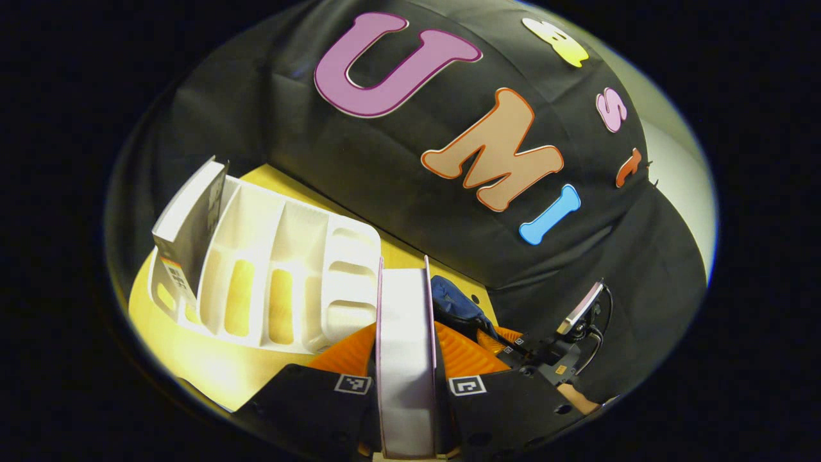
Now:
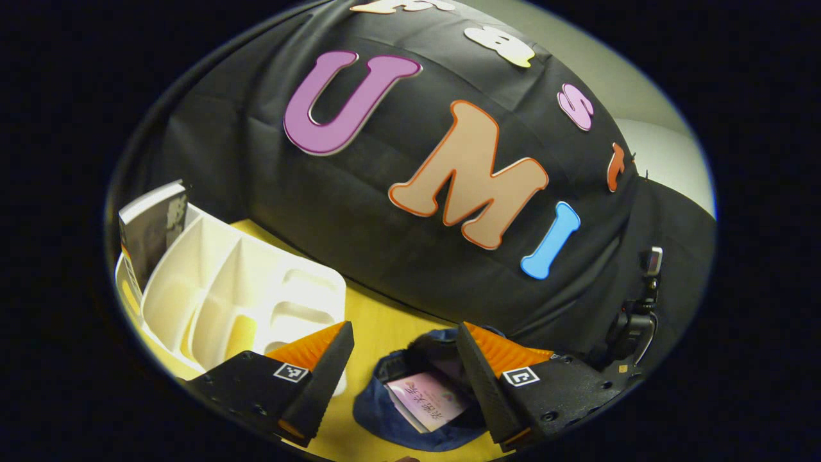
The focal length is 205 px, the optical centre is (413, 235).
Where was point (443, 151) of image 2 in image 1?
[479, 129]
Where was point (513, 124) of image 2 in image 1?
[547, 113]
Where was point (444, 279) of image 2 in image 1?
[452, 231]
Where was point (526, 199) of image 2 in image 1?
[539, 177]
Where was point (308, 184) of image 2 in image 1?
[343, 140]
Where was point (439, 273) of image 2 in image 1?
[449, 225]
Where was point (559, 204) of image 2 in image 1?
[566, 186]
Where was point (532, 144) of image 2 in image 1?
[559, 133]
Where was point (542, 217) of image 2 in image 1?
[548, 194]
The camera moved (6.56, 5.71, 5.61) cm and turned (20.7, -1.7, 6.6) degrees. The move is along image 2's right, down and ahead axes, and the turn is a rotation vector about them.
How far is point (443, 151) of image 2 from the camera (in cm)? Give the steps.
In image 1: (479, 129)
Lens distortion: too large to triangulate
Depth by eye ≈ 35.8 cm
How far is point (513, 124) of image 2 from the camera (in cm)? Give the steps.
In image 1: (547, 113)
Lens distortion: too large to triangulate
Depth by eye ≈ 34.7 cm
